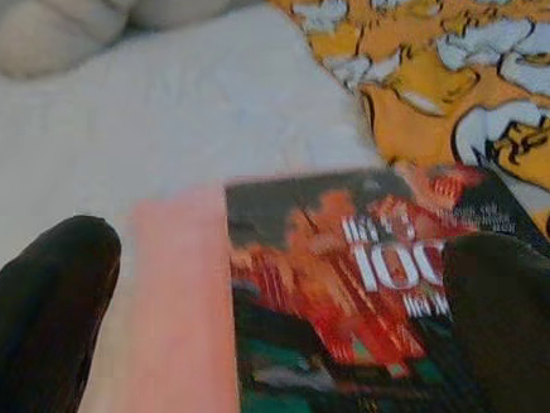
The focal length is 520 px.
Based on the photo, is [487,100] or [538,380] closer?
[538,380]

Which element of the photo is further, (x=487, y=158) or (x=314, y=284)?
(x=487, y=158)

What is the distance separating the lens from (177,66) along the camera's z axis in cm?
79.2

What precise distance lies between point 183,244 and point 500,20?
67.1 cm

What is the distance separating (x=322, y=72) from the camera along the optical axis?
2.293 feet

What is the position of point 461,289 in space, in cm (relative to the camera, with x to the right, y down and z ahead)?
(3.5, 1.6, 10.0)

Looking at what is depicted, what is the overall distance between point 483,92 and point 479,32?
0.192 m

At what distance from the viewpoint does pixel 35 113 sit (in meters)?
0.720

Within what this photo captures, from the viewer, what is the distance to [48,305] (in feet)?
0.226

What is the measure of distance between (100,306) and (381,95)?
1.754ft

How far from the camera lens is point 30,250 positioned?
0.267ft

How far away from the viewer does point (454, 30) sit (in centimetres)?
73.7

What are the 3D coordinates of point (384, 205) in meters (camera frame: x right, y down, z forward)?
(0.051, -0.001, 0.248)

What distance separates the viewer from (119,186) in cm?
53.0

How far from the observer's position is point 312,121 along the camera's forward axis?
588mm

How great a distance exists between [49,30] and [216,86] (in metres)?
0.344

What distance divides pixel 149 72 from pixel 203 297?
0.640 metres

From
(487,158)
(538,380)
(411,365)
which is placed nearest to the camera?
(538,380)

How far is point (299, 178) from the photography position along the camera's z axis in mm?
263

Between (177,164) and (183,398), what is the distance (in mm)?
389

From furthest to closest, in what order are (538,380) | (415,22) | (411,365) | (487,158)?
(415,22), (487,158), (411,365), (538,380)

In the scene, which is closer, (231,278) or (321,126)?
(231,278)

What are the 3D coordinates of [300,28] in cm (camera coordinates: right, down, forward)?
(4.2, -29.5, 84.9)
